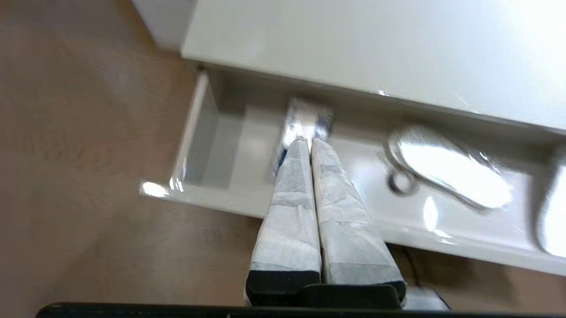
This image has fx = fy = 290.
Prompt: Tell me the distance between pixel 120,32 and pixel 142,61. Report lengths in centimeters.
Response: Straight line: 18 centimeters.

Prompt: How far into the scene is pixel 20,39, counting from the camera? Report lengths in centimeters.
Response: Close to 119 centimeters.

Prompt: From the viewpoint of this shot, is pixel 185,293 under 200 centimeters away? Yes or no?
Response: yes

